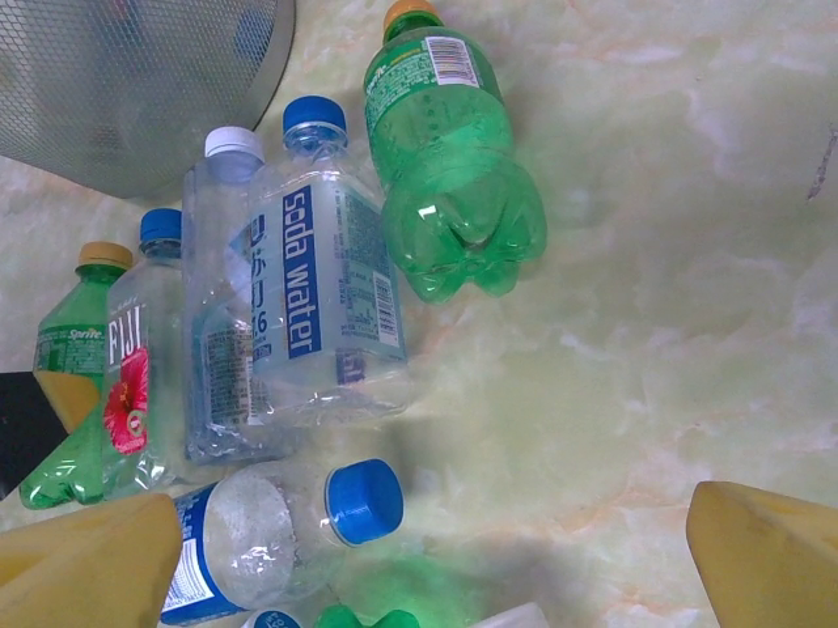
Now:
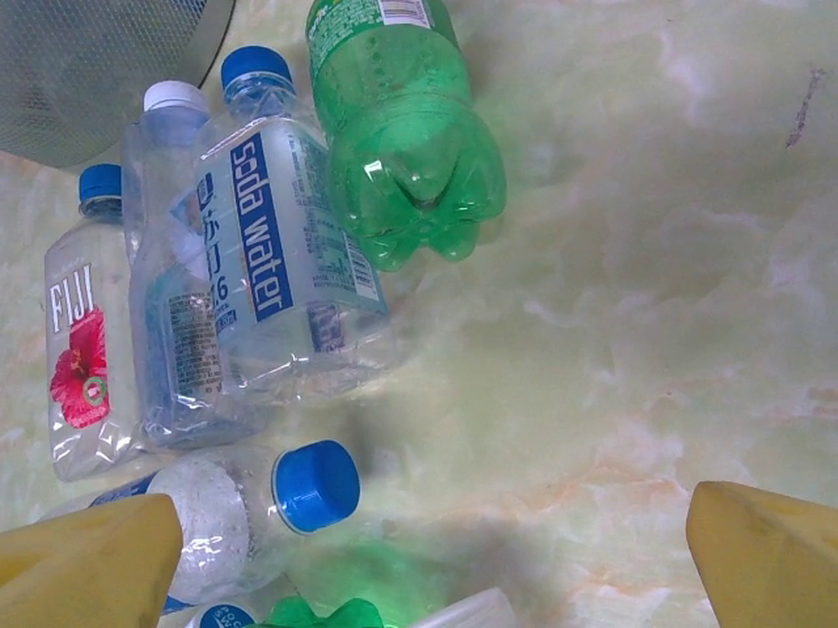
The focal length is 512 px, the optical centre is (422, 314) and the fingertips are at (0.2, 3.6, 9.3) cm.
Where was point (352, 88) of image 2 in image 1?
[409, 141]
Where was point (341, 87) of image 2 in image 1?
[397, 139]
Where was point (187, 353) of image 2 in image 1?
[220, 386]
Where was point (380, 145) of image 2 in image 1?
[434, 193]
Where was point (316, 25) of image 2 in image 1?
[374, 82]
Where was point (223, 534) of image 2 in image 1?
[279, 543]
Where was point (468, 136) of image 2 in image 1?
[513, 186]
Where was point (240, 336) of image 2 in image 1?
[272, 370]
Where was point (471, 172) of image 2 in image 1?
[516, 218]
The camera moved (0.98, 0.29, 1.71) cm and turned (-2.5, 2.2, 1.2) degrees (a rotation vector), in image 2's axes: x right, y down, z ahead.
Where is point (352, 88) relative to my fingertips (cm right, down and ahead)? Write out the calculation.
In image 1: (409, 141)
Lens distortion: small
With the camera's turn undone = (409, 141) rotated by (2.5, -2.2, -1.2) degrees = (385, 116)
Shift in x = 385 - 352 = 33 px
Pixels from centre = 385 - 422 = -37 px
Depth = (focal length × move right - pixels from centre × move ahead) / shift = (512 × 0.98 - (-37) × 1.71) / 33 = (501.76 - (-63.27)) / 33 = 565.03 / 33 = 17.1 cm
Right of the camera = (x - centre x) × depth / focal length = (352 - 422) × 17.1 / 512 = -2.3 cm
Down from the camera = (y - centre y) × depth / focal length = (88 - 314) × 17.1 / 512 = -7.5 cm
Offset = (right, down, depth) - fingertips = (-2.3, -7.5, 17.1) - (0.2, 3.6, 9.3) = (-2.5, -11.1, 7.8) cm
Would the fingertips close on that exact spot? no
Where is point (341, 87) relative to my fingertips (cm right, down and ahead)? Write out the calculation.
In image 1: (397, 139)
Lens distortion: small
With the camera's turn undone = (397, 139) rotated by (2.5, -2.2, -1.2) degrees = (373, 114)
Shift in x = 373 - 341 = 32 px
Pixels from centre = 373 - 422 = -49 px
Depth = (focal length × move right - pixels from centre × move ahead) / shift = (512 × 0.98 - (-49) × 1.71) / 32 = (501.76 - (-83.79)) / 32 = 585.55 / 32 = 18.3 cm
Right of the camera = (x - centre x) × depth / focal length = (341 - 422) × 18.3 / 512 = -2.9 cm
Down from the camera = (y - centre y) × depth / focal length = (87 - 314) × 18.3 / 512 = -8.1 cm
Offset = (right, down, depth) - fingertips = (-2.9, -8.1, 18.3) - (0.2, 3.6, 9.3) = (-3.1, -11.7, 9.0) cm
Would the fingertips close on that exact spot? no
